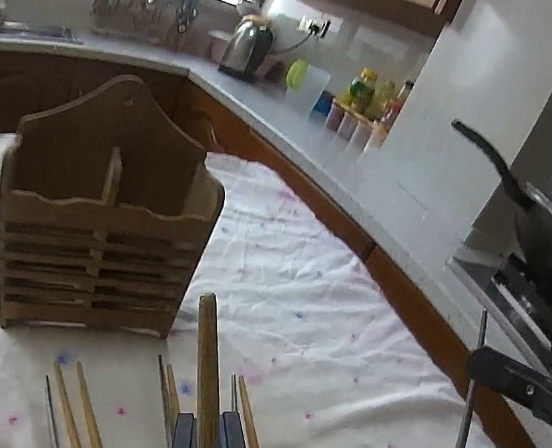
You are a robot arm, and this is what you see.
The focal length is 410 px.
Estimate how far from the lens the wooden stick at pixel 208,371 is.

13.4 centimeters.

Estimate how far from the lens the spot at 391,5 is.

110.4 centimeters.

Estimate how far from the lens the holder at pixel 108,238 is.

25.6 centimeters.

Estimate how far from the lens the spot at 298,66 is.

128.9 centimeters.

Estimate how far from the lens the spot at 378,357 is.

43.4 centimeters.

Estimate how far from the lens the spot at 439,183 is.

93.8 centimeters.

